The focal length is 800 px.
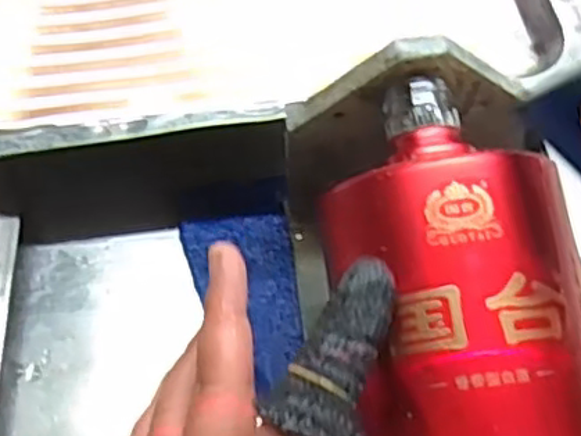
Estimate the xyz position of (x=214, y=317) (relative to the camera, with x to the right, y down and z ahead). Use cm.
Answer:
(-2.5, 3.2, 26.2)

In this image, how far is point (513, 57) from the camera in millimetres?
384

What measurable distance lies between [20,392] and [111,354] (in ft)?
0.140

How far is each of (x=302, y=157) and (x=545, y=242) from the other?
4.10 inches

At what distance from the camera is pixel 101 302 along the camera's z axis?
1.257 feet

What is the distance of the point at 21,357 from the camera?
364 mm

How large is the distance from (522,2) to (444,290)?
21.2cm

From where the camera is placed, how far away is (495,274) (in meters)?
0.237

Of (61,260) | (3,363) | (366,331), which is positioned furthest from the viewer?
(61,260)

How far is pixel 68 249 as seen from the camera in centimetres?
39.5

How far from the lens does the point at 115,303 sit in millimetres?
383

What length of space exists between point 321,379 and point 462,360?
0.041 m

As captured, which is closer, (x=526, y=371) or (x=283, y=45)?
(x=526, y=371)

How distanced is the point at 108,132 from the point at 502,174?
17.2 cm

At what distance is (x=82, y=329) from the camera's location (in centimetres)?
37.5

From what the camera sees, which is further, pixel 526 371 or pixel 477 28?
pixel 477 28

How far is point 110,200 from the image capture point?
40.1cm

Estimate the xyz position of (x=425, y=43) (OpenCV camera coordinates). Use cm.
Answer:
(4.8, -6.2, 28.3)

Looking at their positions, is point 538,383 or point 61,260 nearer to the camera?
point 538,383

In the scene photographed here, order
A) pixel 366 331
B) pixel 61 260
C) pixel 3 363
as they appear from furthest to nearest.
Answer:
pixel 61 260 > pixel 3 363 > pixel 366 331

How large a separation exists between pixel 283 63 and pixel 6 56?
13.5 centimetres

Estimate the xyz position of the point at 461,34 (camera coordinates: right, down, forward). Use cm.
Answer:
(8.5, -9.2, 40.0)

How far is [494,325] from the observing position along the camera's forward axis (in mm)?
233
